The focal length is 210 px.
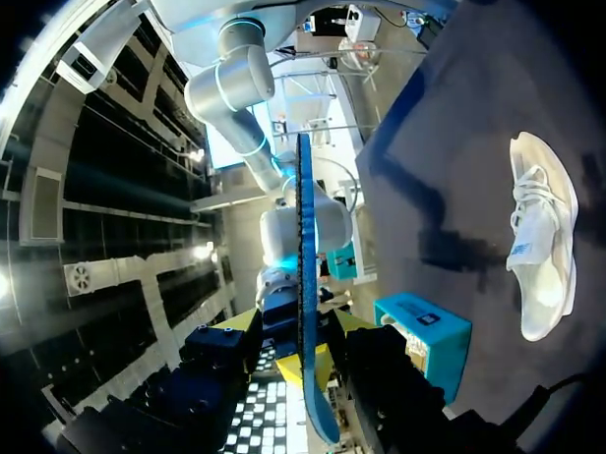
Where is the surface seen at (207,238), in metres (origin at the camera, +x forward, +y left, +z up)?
(7.143, 3.553, -0.411)

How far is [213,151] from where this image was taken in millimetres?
1822

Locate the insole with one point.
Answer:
(305, 286)

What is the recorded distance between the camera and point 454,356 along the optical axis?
12.96 inches

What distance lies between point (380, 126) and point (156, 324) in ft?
20.706

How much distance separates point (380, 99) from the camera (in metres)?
1.840

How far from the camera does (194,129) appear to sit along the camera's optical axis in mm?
6143

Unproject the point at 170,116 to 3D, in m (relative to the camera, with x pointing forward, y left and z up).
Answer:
(4.923, 4.149, 3.550)

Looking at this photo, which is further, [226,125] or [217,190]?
[217,190]

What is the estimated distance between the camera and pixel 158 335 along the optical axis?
13.534 feet

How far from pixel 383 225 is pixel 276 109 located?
3246mm

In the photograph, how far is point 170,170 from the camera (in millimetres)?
5247

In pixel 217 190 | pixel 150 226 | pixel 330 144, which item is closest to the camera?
pixel 330 144

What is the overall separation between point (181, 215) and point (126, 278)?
109.12 inches

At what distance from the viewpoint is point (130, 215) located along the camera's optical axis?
12.527 feet

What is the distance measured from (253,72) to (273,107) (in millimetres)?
3425

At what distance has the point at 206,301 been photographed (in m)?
6.642

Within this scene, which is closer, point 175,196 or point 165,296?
point 165,296
